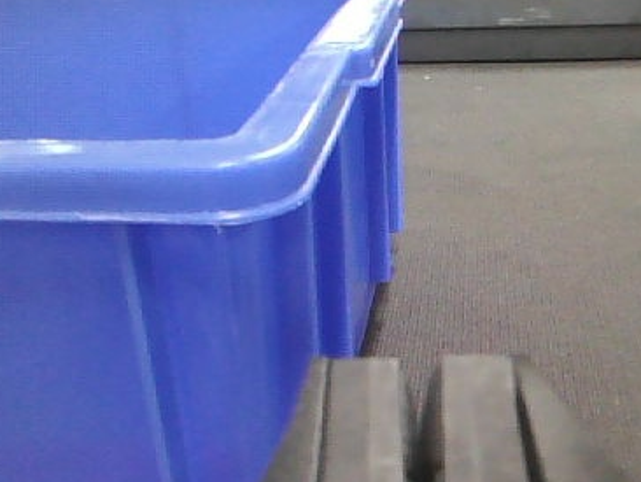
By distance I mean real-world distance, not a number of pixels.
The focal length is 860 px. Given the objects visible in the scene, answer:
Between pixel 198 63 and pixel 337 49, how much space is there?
254 mm

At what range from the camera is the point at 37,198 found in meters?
0.204

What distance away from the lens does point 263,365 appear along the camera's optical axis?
234 millimetres

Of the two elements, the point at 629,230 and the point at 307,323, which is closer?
the point at 307,323

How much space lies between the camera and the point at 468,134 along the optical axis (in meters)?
0.764

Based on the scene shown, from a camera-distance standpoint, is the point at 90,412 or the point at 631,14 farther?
the point at 631,14

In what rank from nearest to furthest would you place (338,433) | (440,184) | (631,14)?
(338,433), (440,184), (631,14)

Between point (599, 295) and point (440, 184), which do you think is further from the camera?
point (440, 184)

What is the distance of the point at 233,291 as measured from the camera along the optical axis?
21.9 cm

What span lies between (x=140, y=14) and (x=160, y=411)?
0.347 metres

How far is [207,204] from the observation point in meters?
0.199

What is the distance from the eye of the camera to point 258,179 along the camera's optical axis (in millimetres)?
202

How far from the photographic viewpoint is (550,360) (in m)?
0.422

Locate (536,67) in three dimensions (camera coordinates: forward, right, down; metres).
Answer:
(0.968, 0.247, -0.199)

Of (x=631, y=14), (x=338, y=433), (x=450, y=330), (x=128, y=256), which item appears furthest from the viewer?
(x=631, y=14)

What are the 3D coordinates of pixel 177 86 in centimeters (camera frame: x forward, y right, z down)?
(53.9, -8.7, -9.5)

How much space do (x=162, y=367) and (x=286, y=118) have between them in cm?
7.1

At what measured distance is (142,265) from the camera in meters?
0.215

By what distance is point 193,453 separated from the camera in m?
0.244

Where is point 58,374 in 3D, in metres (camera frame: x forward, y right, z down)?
(0.237, -0.067, 0.034)

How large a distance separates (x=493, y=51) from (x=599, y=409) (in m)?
0.684

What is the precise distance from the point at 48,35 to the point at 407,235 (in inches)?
10.02

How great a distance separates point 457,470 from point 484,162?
62.2 cm
